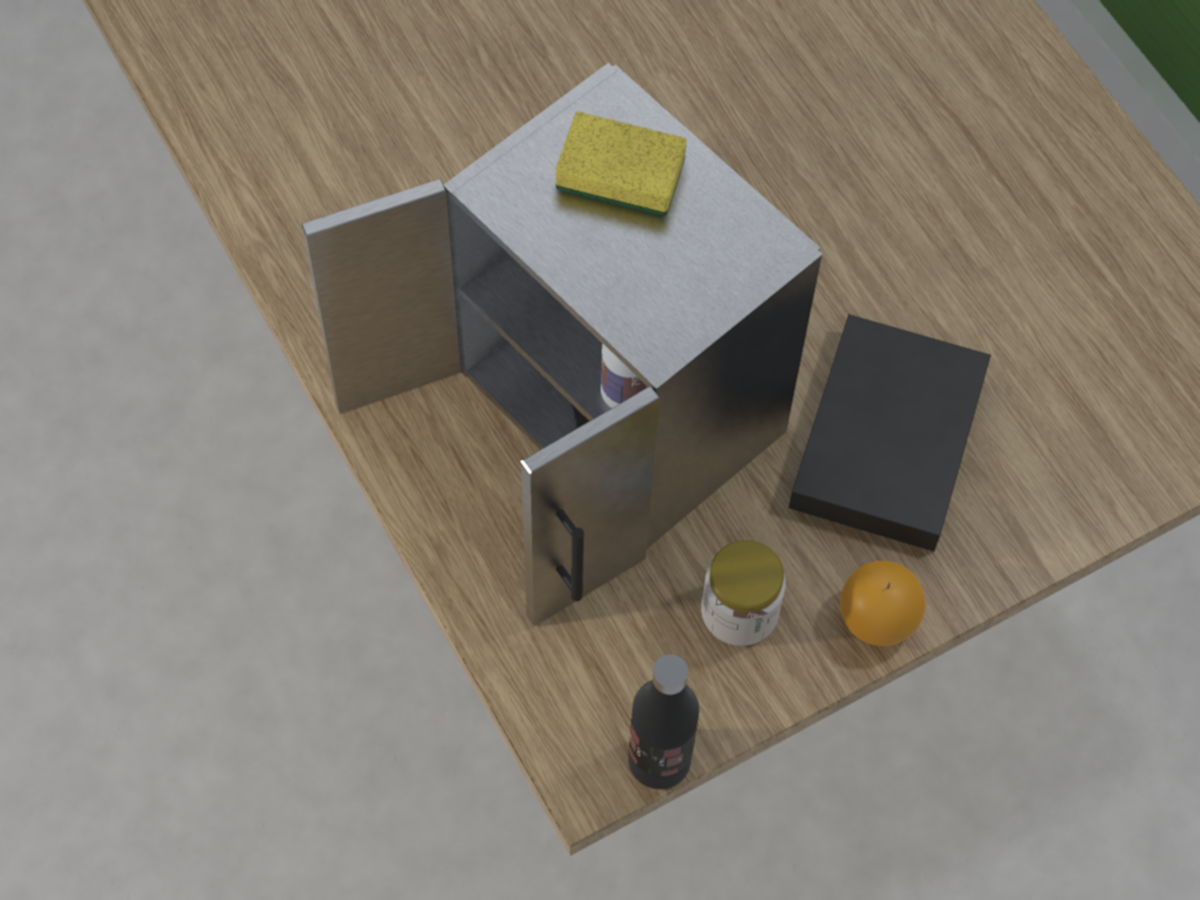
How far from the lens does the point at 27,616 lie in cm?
315.3

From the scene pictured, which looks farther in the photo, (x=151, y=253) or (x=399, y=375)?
(x=151, y=253)

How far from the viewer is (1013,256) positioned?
235.7cm

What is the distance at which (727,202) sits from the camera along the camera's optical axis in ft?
6.484

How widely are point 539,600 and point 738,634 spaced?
193mm

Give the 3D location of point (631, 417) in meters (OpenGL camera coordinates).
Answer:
(0.027, 0.028, -1.885)

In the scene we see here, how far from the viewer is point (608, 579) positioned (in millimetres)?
2172

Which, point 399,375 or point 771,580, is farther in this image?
point 399,375

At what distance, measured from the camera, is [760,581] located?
2.080 meters

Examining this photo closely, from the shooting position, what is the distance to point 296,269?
233.5 cm

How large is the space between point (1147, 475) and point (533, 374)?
0.631 metres

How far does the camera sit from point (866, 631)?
82.97 inches

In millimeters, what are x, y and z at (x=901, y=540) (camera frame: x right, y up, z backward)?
(299, -90, -2200)

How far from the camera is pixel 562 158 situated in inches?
77.05

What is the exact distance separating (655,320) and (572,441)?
0.453ft

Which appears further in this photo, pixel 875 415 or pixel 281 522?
pixel 281 522

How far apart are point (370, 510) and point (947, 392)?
1.221 m

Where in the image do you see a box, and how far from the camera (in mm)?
(890, 432), 2215 mm

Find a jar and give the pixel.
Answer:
(743, 593)
